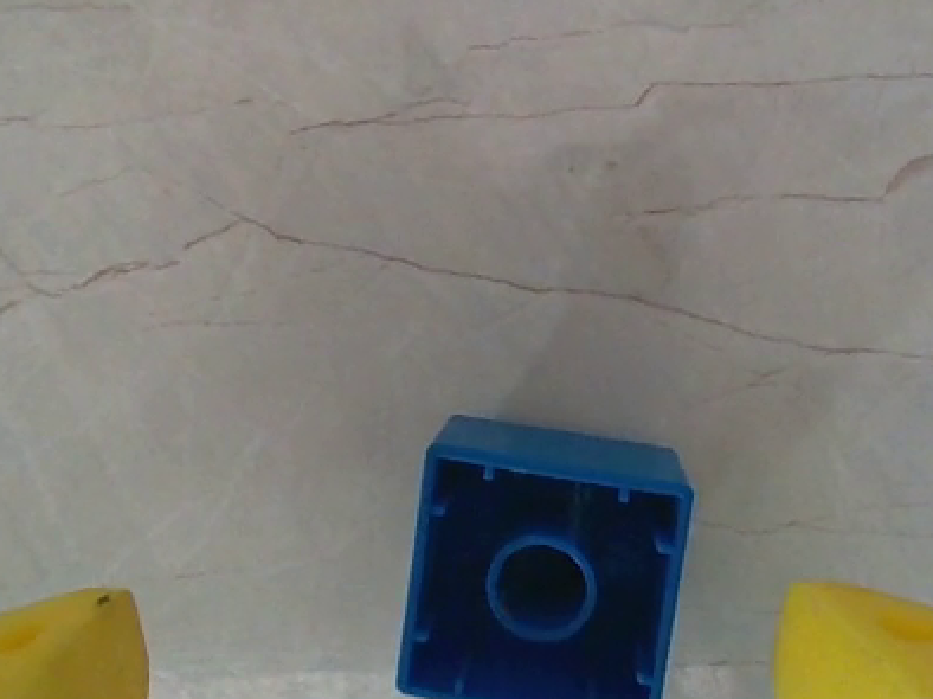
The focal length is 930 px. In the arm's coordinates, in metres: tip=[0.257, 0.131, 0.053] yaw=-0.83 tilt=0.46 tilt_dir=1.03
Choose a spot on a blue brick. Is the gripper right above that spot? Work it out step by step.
Blue brick: at (550, 529)
Where the gripper would land: (483, 552)
Gap right in the picture ≈ 0.008 m
Gap up in the picture ≈ 0.005 m
Picture right, in the arm's axes = (cos(yaw), sin(yaw)) = (cos(-0.83), sin(-0.83)) = (0.675, -0.738)
Picture up, in the arm's axes = (-sin(yaw), cos(yaw)) = (0.738, 0.675)
Move = gap right × picture right + gap up × picture up = 0.008 × (0.675, -0.738) + 0.005 × (0.738, 0.675) = (0.009, -0.003) m
Goal = tip + move = (0.257, 0.131) + (0.009, -0.003) = (0.266, 0.128) m
Distance to move = √(0.009² + (-0.003)²) = 0.009 m
Lined up (within 0.02 m)? 0.009 < 0.02, so yes
